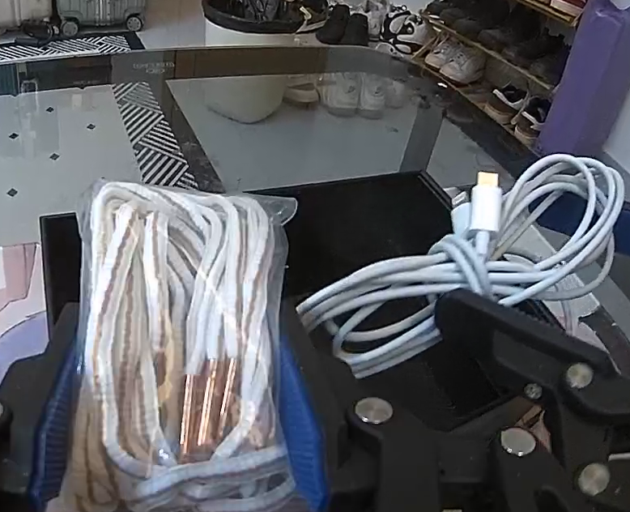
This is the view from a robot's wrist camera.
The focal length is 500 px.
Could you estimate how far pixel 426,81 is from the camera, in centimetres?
56.5 centimeters
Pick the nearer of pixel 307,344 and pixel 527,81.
Pixel 307,344
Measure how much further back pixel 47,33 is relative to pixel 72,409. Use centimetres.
134.2 centimeters
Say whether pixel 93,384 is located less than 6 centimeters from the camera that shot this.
Nope
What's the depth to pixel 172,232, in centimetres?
12.5 centimeters
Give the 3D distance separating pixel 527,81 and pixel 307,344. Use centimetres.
166.5 centimeters
